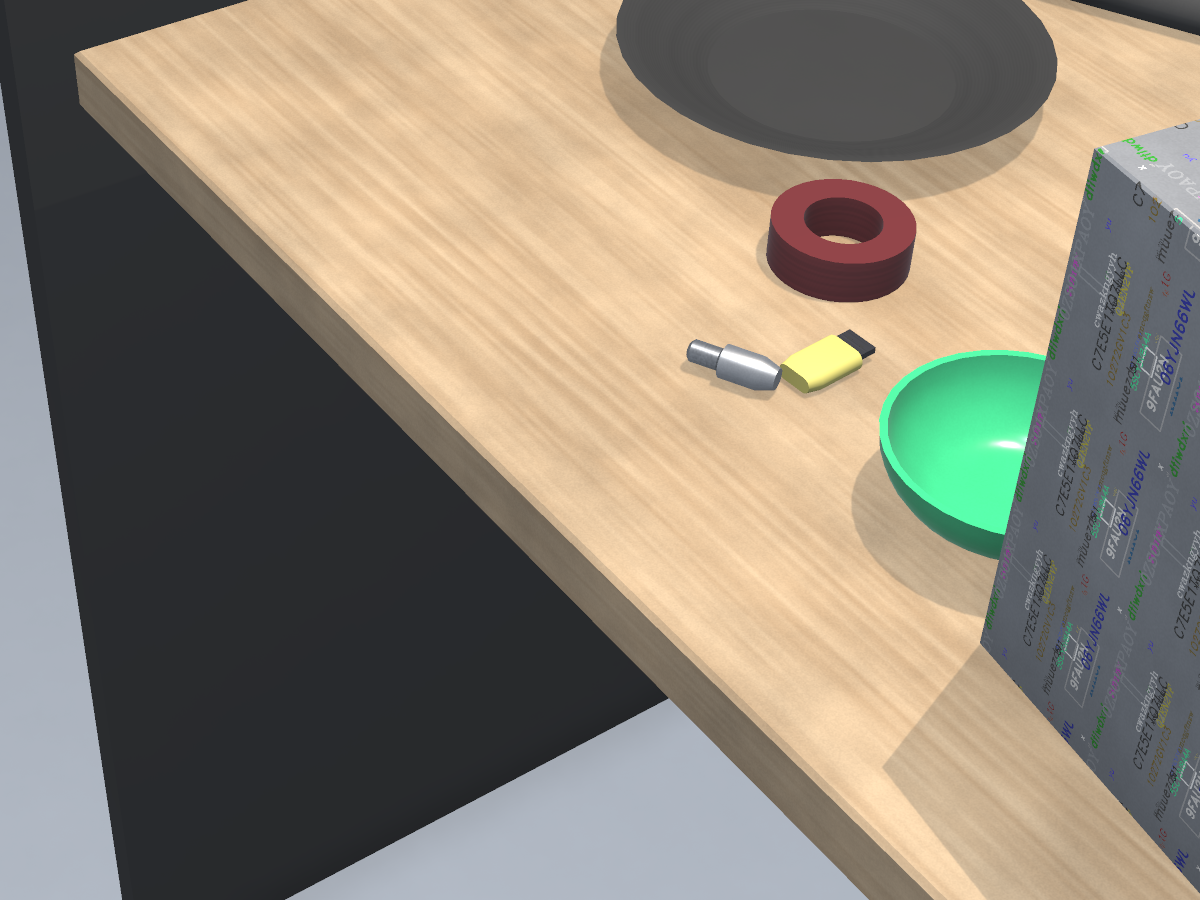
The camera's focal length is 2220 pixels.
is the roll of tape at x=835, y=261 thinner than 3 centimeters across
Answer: no
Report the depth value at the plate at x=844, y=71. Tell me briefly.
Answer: Estimated at 100.0 centimeters.
